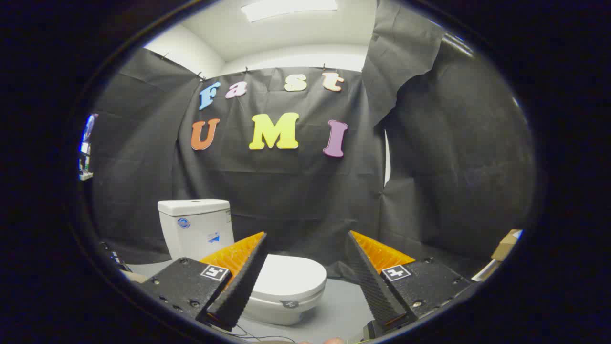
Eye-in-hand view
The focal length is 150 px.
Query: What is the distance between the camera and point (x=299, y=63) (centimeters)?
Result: ~116 cm
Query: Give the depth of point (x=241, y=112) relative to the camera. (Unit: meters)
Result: ~1.12 m
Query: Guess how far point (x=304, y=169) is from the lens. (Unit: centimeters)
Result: ~114 cm
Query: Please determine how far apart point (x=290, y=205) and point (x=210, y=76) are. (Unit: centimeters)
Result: ~192 cm
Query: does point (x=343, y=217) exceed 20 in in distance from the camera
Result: Yes
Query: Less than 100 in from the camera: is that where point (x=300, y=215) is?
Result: Yes
